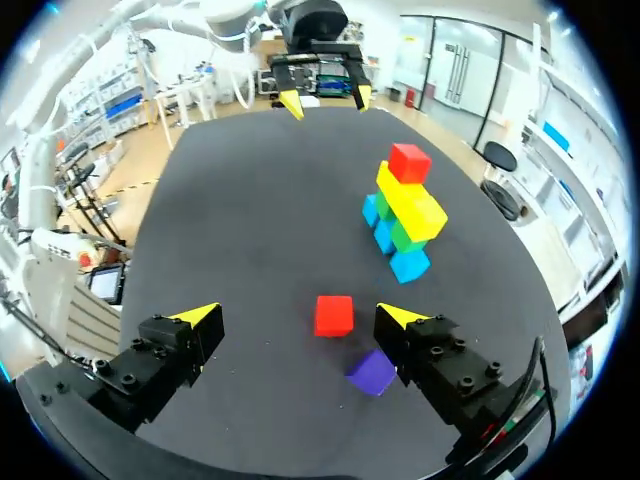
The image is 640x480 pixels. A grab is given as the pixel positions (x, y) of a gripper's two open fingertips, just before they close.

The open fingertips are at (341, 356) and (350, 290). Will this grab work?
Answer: Yes

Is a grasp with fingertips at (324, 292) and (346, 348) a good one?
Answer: Yes

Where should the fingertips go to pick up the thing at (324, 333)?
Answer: [[302, 320], [358, 320]]

